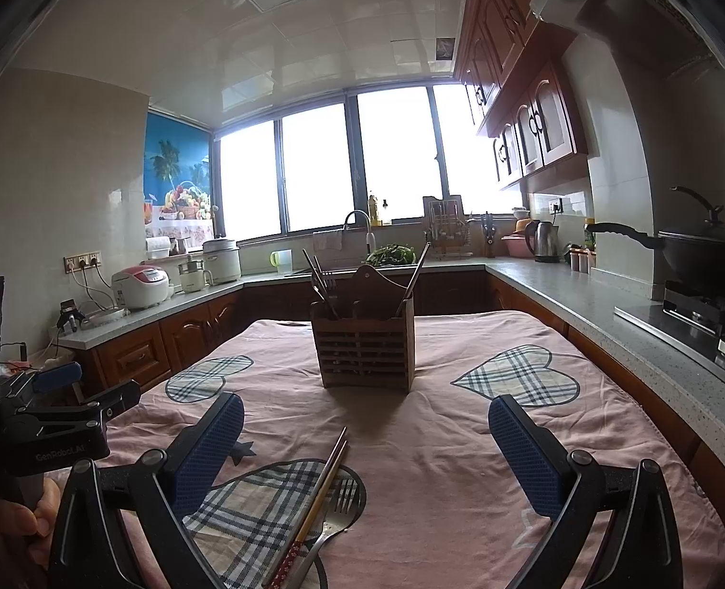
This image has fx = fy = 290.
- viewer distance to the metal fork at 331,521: 8 inches
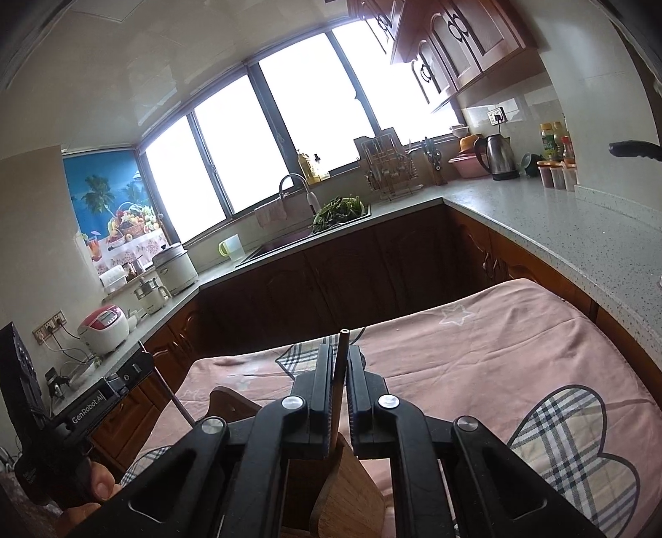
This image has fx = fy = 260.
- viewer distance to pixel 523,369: 9 inches
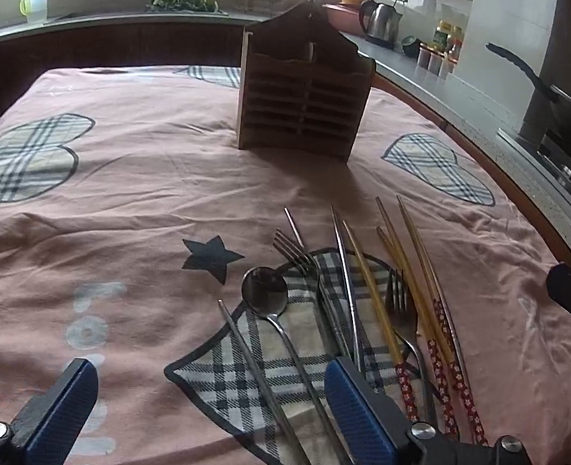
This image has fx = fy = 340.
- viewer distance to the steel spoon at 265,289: 9 inches
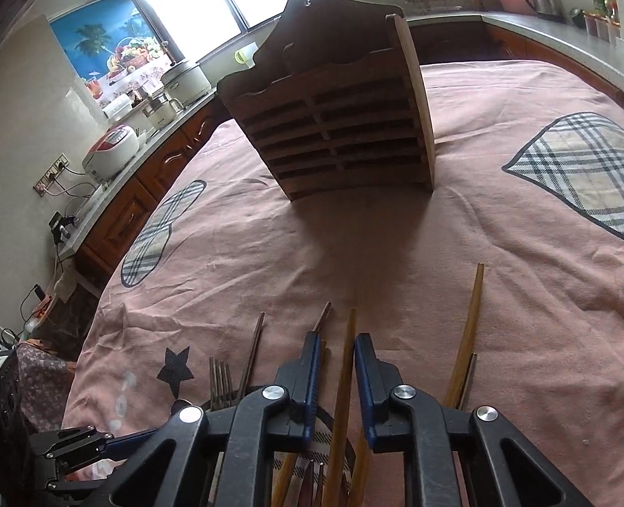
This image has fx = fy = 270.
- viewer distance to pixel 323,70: 6 inches
